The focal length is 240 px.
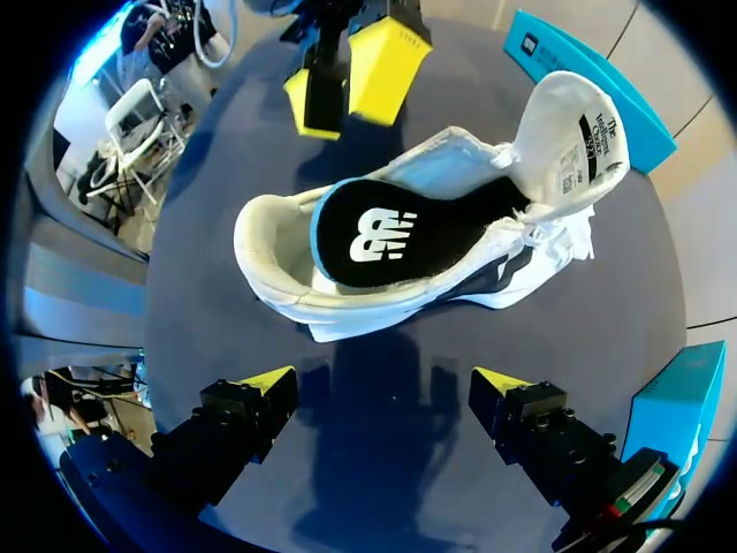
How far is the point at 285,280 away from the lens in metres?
0.096

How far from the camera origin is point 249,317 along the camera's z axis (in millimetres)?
194

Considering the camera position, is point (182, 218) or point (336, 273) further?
point (182, 218)

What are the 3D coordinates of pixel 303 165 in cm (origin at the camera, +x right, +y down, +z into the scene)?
(-8.7, -12.6, 22.7)

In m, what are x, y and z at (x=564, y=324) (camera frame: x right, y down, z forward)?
(0.184, 0.042, 0.195)

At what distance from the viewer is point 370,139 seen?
9.26 inches

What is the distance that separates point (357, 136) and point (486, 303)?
8.69 inches

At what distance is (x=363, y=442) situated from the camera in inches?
6.82

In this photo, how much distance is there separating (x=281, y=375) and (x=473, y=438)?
0.589 ft

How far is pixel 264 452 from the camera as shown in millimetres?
65

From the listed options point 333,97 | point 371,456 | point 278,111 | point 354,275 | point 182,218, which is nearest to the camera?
point 333,97

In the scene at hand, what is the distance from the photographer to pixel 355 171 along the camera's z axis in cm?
22.6

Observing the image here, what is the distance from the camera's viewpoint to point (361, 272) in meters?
0.126

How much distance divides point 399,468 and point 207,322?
226 mm

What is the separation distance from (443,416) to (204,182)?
1.220 ft

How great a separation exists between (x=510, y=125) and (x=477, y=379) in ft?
1.090

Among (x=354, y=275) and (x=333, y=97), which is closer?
(x=333, y=97)

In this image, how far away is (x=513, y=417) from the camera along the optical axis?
0.064 m

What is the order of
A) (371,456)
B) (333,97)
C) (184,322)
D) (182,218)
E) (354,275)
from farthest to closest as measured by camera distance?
(182,218) → (184,322) → (371,456) → (354,275) → (333,97)

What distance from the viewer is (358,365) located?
188 millimetres

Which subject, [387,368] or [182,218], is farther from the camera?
[182,218]

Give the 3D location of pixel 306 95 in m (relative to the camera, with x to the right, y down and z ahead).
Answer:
(-0.035, -0.084, 0.080)

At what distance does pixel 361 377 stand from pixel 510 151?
0.191 metres
